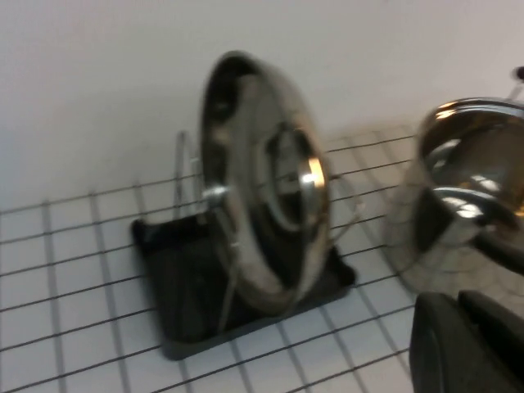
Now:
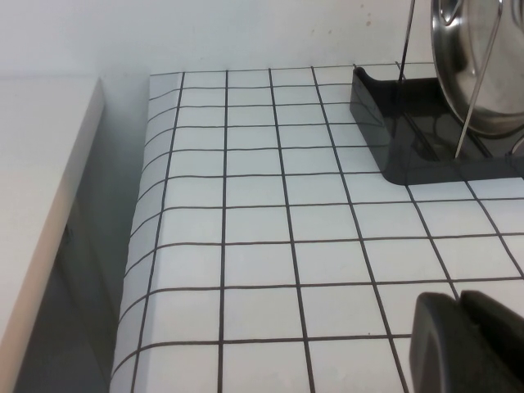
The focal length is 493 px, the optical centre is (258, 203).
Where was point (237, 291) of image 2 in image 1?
out of view
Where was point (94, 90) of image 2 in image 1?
out of view
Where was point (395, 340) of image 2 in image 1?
out of view
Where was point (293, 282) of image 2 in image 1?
out of view
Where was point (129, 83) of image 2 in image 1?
out of view
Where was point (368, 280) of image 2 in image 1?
out of view
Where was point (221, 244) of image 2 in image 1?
out of view
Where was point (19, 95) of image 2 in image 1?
out of view
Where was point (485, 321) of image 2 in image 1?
on the gripper
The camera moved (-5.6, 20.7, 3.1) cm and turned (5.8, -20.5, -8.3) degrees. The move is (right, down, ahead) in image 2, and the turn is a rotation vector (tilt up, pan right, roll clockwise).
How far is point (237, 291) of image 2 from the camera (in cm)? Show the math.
Same point in image 1: out of view, so can't triangulate
Depth by eye ≈ 35.1 cm
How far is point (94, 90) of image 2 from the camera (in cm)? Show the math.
Same point in image 1: out of view, so can't triangulate
Depth by eye ≈ 58.6 cm
